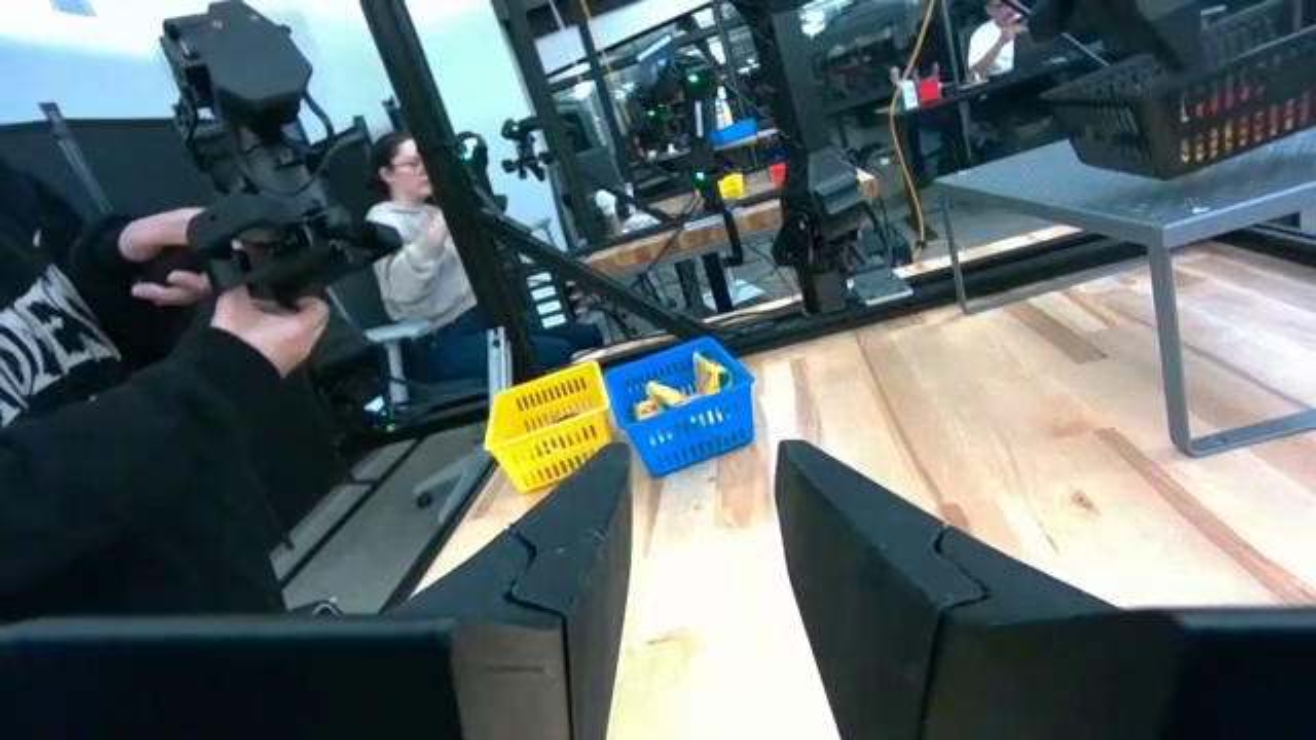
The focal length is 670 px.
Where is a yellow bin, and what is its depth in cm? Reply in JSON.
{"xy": [550, 430], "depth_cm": 56.6}
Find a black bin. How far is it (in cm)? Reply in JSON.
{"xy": [1154, 122], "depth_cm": 36.1}
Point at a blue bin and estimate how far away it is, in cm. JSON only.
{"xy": [702, 430], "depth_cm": 54.0}
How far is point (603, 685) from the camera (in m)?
0.08
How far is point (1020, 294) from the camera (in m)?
0.68
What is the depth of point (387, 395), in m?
0.89
